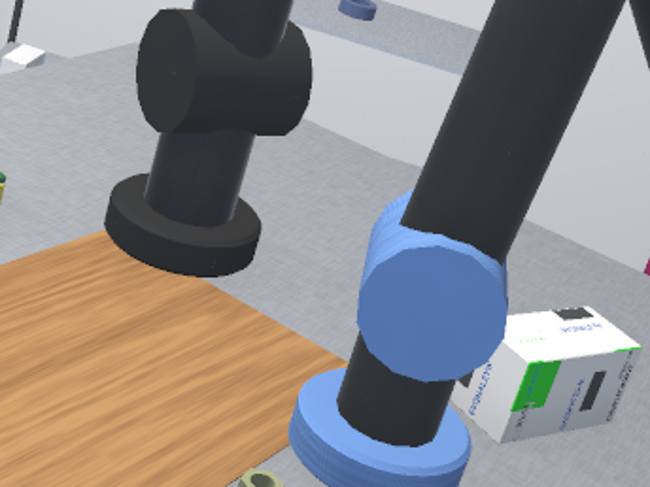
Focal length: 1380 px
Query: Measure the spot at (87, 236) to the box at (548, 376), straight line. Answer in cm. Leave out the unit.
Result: 40.2
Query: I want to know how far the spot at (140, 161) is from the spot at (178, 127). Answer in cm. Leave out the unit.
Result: 25.0
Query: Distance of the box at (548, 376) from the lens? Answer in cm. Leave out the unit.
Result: 104.3
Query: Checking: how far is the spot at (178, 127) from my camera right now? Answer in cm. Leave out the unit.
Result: 109.7
